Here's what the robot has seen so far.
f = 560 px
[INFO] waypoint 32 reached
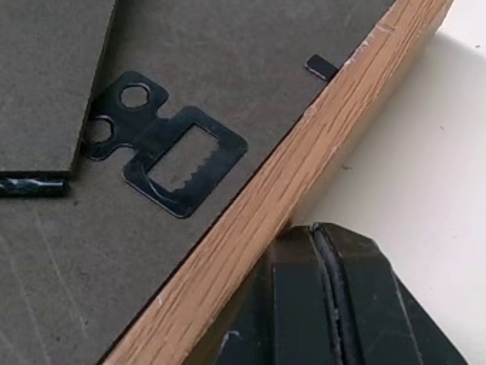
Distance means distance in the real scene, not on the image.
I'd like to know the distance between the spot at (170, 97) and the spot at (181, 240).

3.2 cm

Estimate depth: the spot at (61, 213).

9.5 cm

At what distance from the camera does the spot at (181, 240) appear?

9.3 cm

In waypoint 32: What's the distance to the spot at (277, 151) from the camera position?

10.1 cm

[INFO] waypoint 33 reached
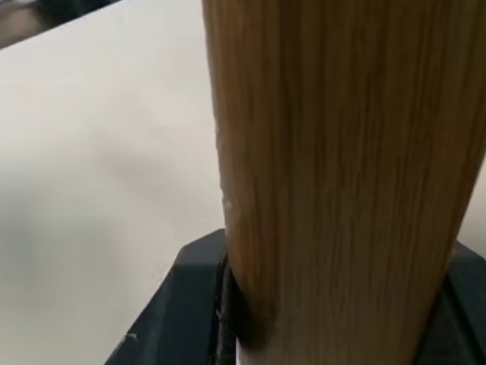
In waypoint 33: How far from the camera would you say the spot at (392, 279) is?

6.8 cm

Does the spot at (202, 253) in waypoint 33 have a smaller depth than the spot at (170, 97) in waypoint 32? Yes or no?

Yes

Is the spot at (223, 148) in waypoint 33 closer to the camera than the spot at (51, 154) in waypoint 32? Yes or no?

Yes

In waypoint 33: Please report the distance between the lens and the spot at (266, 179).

6.2 cm

